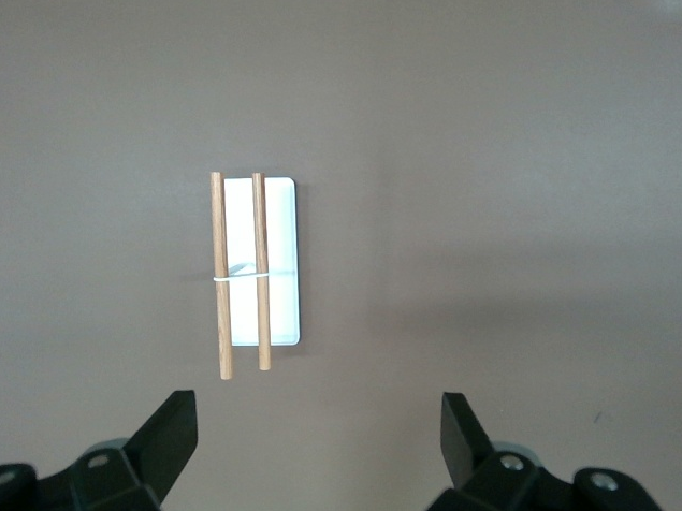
**From the viewpoint of this shot, is the surface at (327, 486) under 80 centimetres away?**
yes

**From the viewpoint of this shot, is the surface at (393, 49) under 100 centimetres away?**
yes

**From the viewpoint of this shot, is the surface at (312, 194) under 110 centimetres away?**
yes

**From the viewpoint of this shot, is the surface at (262, 77) under 24 centimetres away?**
no

**From the viewpoint of this shot, is the surface at (138, 277) under 140 centimetres away?**
yes

**From the viewpoint of this shot, is the surface at (237, 326) under 120 centimetres away?**
yes

**How far off is the surface at (487, 482) from whoever took this picture? A rough figure will do. Use a full sentence.**
The surface at (487, 482) is at a depth of 10 centimetres.

